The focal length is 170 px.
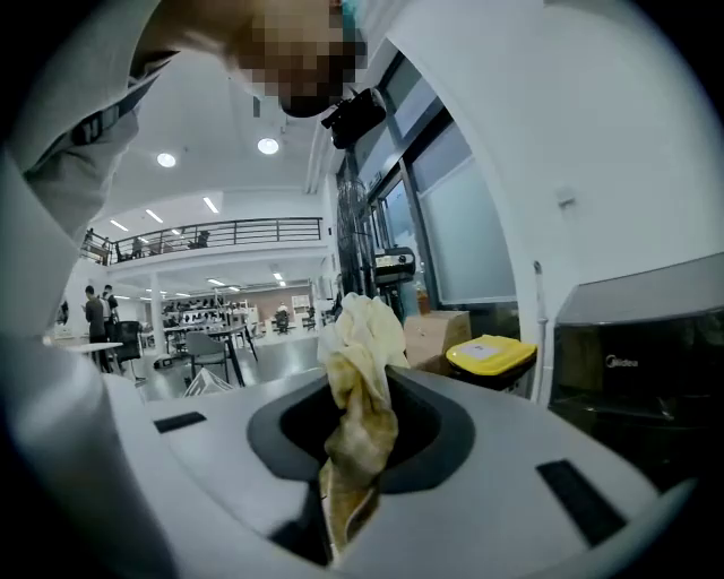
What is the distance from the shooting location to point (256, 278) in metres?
4.63

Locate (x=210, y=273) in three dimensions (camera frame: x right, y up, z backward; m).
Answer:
(-4.561, 0.268, -3.961)

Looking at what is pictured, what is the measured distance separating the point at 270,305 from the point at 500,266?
5.49 m

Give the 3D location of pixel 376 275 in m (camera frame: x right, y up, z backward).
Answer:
(0.035, 0.027, -0.665)

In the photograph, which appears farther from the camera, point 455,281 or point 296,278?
point 296,278

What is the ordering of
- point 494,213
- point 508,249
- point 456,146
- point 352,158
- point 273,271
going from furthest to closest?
point 273,271 > point 352,158 > point 456,146 > point 494,213 > point 508,249

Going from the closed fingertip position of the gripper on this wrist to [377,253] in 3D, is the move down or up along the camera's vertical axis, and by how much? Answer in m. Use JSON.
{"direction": "up", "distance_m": 0.167}

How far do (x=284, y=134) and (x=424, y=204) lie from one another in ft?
13.18

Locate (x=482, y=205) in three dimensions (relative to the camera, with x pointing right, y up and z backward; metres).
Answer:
(0.916, 0.613, -1.143)

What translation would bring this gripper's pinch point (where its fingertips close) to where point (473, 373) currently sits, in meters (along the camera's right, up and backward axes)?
(0.496, -0.369, -0.552)

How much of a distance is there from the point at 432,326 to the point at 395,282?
72.6 centimetres

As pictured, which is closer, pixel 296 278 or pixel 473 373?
pixel 473 373

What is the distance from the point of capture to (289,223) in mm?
4691

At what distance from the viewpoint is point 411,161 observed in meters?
1.83

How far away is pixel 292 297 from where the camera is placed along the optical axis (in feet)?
16.82

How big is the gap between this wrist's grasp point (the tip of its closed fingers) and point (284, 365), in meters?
2.95

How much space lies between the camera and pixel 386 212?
2498 millimetres

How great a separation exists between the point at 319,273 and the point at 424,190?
172.25 inches

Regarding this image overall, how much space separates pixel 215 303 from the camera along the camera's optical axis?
3957mm

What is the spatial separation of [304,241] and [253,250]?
1.48 m

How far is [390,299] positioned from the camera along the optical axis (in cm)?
72.6

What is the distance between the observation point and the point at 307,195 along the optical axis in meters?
4.98

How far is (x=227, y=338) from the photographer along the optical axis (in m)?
1.71

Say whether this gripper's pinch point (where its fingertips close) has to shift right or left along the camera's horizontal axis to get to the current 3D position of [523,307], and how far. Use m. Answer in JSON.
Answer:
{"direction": "right", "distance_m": 0.831}

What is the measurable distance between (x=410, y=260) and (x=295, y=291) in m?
5.16

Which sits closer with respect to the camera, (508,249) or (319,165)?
(508,249)

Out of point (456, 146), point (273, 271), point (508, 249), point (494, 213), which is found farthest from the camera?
point (273, 271)
